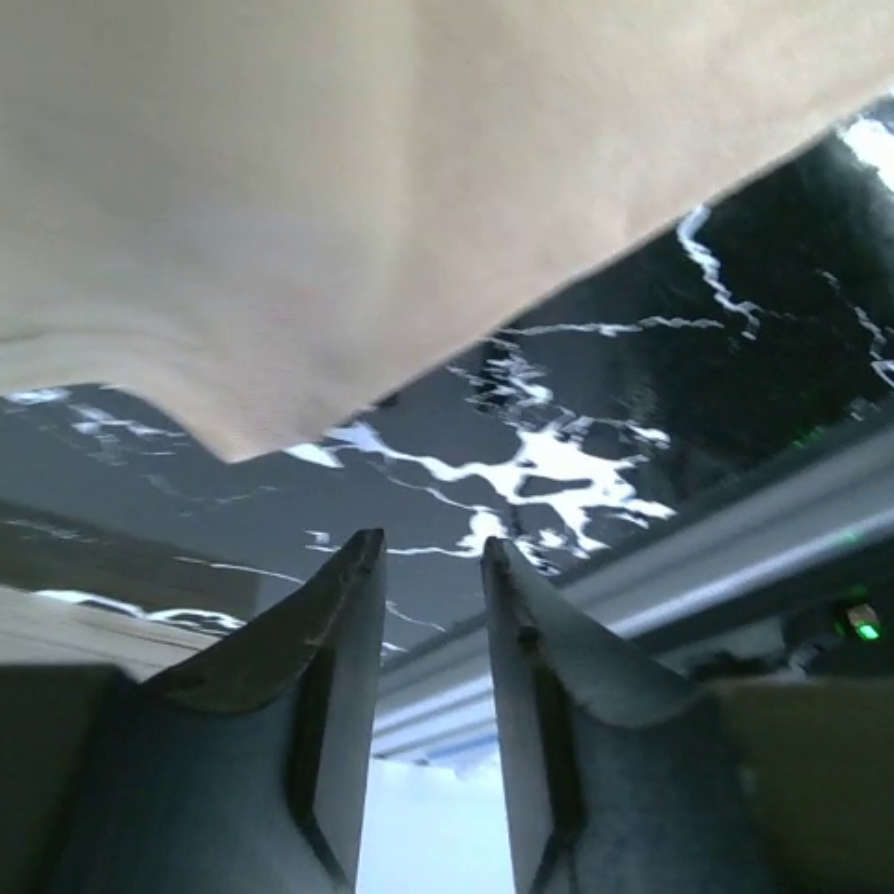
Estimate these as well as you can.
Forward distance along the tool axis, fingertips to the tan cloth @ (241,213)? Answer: 0.4 inches
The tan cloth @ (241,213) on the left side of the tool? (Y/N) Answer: Y
